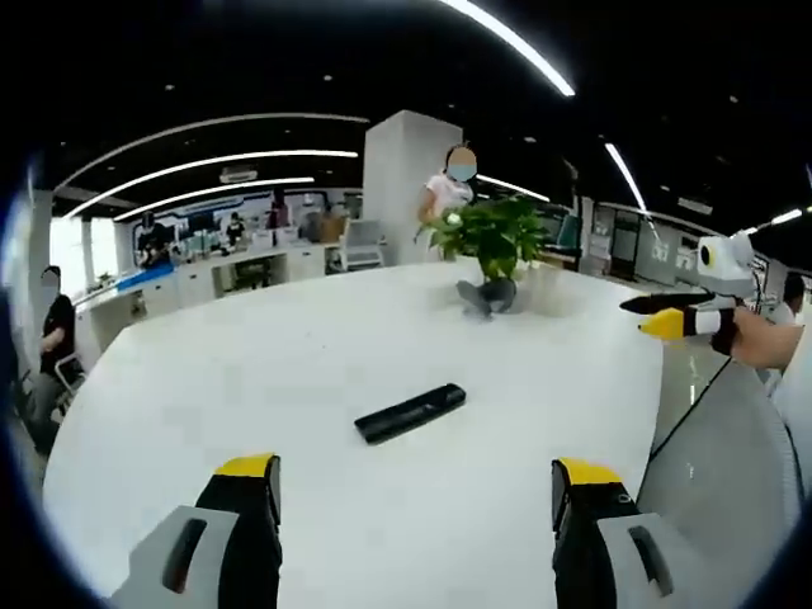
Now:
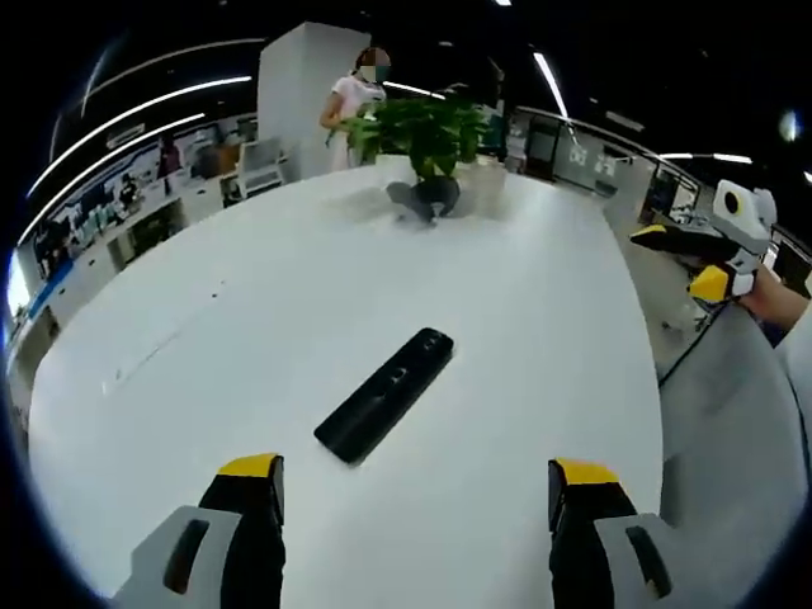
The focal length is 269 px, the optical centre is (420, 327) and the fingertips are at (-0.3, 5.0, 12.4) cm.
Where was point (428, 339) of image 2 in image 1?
[451, 390]
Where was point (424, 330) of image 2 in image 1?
[449, 384]
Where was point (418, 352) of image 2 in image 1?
[443, 395]
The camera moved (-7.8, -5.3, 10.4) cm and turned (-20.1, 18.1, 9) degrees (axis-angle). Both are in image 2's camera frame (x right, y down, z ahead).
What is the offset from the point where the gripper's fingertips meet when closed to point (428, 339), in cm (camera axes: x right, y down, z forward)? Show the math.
In image 1: (451, 390)
Lens distortion: small
Corrected for the turn = (451, 390) rotated by (20.1, -18.1, -9) degrees = (367, 295)
Shift in x = 367 - 428 = -61 px
Pixels from centre = 367 - 420 = -53 px
Depth = (focal length · move right - pixels from centre · move ahead) / shift = (269 · (-7.8) - (-53) · 10.4) / (-61) = (-2098.2 - (-551.2)) / (-61) = -1547 / (-61) = 25.4 cm
Right of the camera = (x - centre x) · depth / focal length = (428 - 420) · 25.4 / 269 = 0.8 cm
Down from the camera = (y - centre y) · depth / focal length = (339 - 327) · 25.4 / 269 = 1.1 cm
From the fingertips = (right, down, depth) - fingertips = (0.8, 1.1, 25.4) - (-0.3, 5.0, 12.4) = (1.1, -3.9, 13.0) cm
If I closed now, would that point be between the fingertips? no
